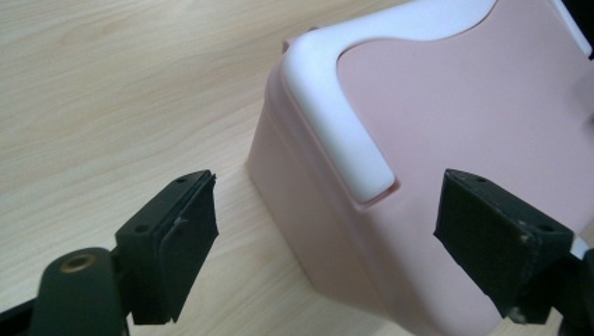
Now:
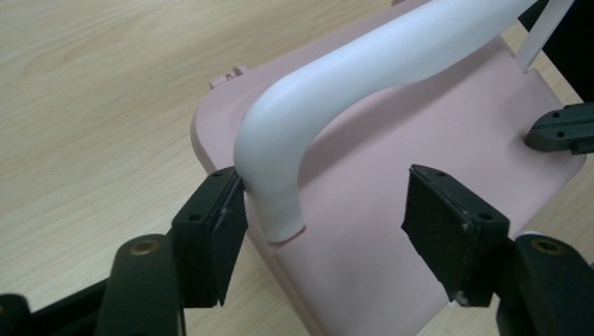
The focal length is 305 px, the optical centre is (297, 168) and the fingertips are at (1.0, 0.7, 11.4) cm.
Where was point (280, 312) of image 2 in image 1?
[313, 308]
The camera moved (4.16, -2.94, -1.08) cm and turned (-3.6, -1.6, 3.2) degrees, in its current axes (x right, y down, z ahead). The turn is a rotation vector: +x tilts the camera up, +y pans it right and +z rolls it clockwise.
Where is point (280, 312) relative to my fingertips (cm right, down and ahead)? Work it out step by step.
Match in image 1: (313, 308)
Lens distortion: small
With the camera's turn undone = (313, 308) rotated by (3.6, 1.6, -3.2) degrees = (328, 284)
Disparity in x = 328 − 280 = 48 px
Pixels from centre = 328 − 297 = 31 px
Depth = (focal length × move right − pixels from centre × move ahead) / disparity = (305 × 4.16 − 31 × (-1.08)) / 48 = (1268.8 − (-33.48)) / 48 = 1302.28 / 48 = 27.1 cm
Right of the camera = (x − centre x) × depth / focal length = (280 − 297) × 27.1 / 305 = -1.5 cm
Down from the camera = (y − centre y) × depth / focal length = (312 − 168) × 27.1 / 305 = 12.8 cm
From the fingertips = (right, down, depth) − fingertips = (-1.5, 12.8, 27.1) − (1.0, 0.7, 11.4) = (-2.5, 12.1, 15.7) cm
Between the fingers? no
